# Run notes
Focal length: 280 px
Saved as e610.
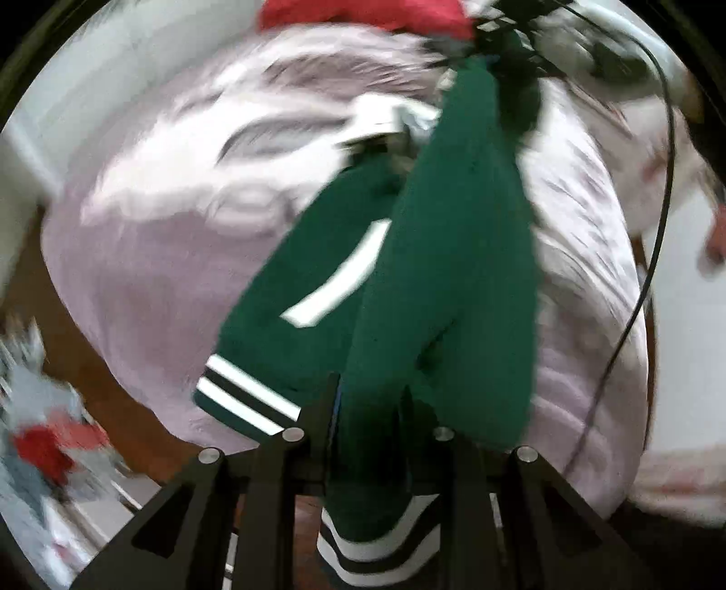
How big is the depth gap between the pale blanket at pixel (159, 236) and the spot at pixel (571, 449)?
Approximately 69 mm.
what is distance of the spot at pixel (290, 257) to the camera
255 mm or so.
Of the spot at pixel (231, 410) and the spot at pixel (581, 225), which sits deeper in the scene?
Looks like the spot at pixel (581, 225).
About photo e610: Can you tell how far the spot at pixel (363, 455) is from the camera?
Somewhere near 89 mm.
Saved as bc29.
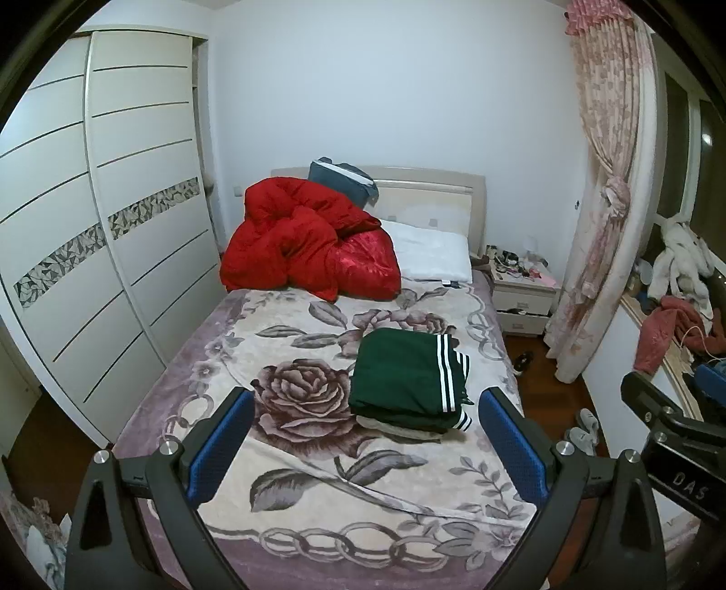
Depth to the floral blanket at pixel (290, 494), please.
Depth: 606 mm.
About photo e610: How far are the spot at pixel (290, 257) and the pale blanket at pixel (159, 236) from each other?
Just about 229 mm.
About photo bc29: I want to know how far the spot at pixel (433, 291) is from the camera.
Maybe 1433 mm.
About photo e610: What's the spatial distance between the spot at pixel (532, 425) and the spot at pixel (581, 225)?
Somewhere around 360 mm.
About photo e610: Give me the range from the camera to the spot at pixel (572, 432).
243 mm or so.
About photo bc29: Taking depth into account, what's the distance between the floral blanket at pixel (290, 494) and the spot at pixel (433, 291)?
Around 1160 mm.
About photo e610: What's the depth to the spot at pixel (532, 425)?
247 mm from the camera.
